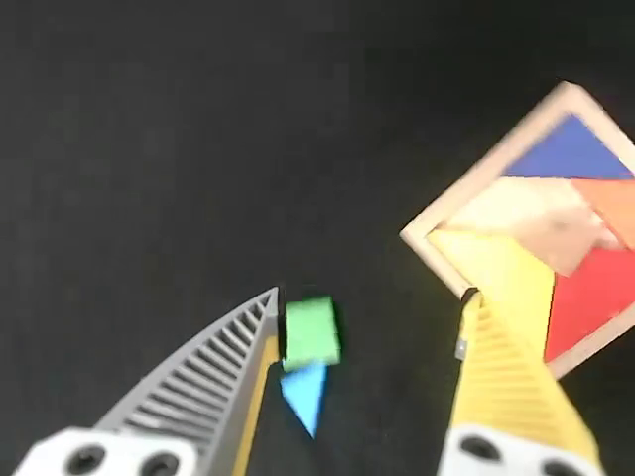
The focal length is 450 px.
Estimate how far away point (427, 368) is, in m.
0.269
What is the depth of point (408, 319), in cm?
26.8
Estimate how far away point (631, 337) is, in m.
0.252
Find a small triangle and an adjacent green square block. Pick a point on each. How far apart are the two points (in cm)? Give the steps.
Small triangle: at (570, 153), depth ~ 24.5 cm
Adjacent green square block: at (312, 332), depth ~ 27.1 cm
Offset across the image ~ 17.3 cm
Depth offset = 27.1 - 24.5 = 2.6 cm
Distance = sqrt(offset across the image**2 + depth offset**2) = sqrt(17.3**2 + 2.6**2) = 17.5 cm
